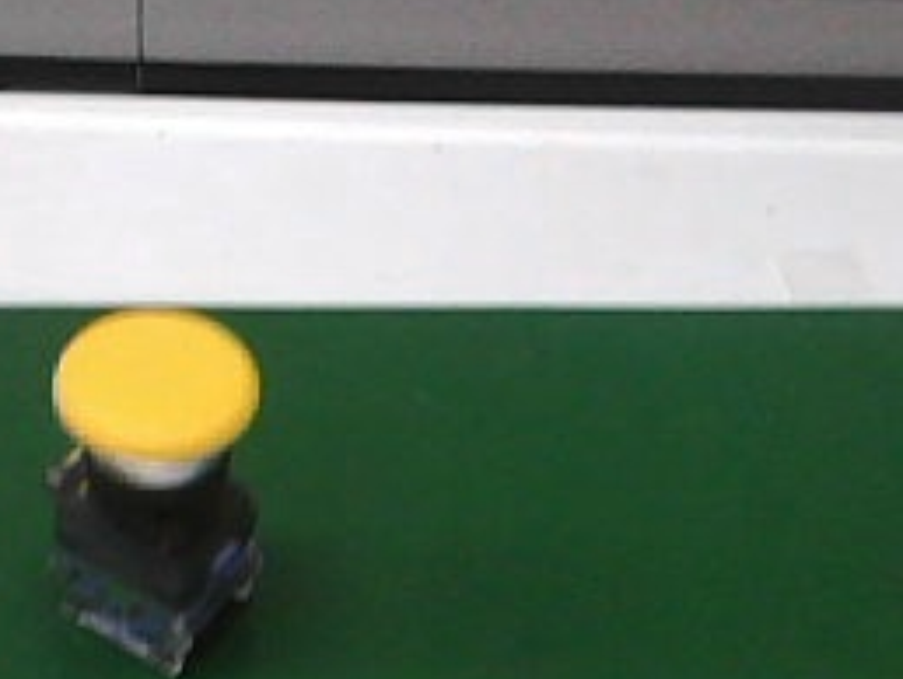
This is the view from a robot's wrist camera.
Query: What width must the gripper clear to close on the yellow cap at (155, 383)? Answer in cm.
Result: 3.8 centimeters.
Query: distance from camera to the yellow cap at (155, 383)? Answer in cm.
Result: 32.2 centimeters.
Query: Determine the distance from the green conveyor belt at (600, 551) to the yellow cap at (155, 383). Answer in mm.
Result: 126 millimeters.
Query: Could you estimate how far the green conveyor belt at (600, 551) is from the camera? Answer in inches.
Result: 15.7 inches.
